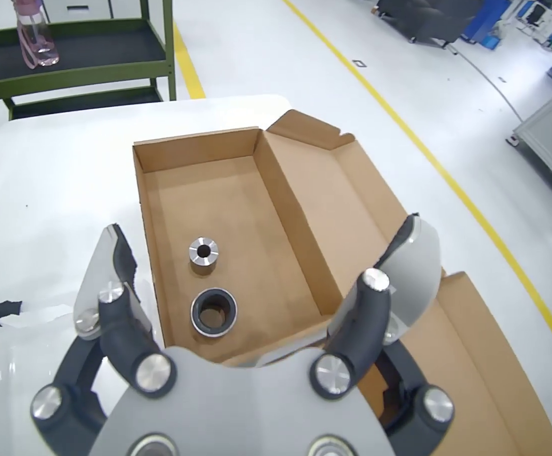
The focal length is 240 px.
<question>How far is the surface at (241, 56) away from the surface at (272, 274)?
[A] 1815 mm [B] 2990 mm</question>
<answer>[A] 1815 mm</answer>
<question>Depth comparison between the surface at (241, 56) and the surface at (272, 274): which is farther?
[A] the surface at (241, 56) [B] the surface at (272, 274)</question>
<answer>[A] the surface at (241, 56)</answer>
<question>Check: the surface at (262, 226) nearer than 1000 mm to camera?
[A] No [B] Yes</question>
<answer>[B] Yes</answer>
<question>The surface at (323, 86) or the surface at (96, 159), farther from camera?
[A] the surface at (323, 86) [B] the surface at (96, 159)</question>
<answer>[A] the surface at (323, 86)</answer>
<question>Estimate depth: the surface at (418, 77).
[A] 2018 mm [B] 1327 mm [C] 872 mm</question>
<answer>[A] 2018 mm</answer>
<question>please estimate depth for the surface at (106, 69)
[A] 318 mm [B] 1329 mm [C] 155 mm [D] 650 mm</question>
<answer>[D] 650 mm</answer>
